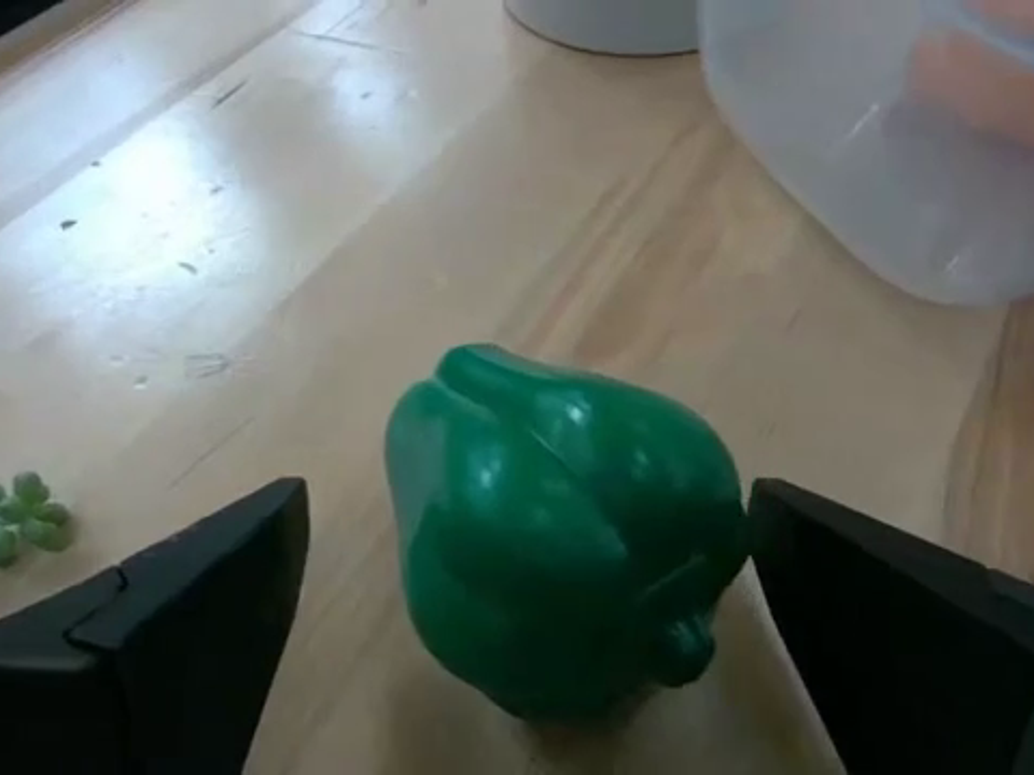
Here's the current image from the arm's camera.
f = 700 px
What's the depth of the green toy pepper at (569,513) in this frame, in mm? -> approximately 81 millimetres
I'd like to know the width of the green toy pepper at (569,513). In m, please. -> approximately 0.045 metres
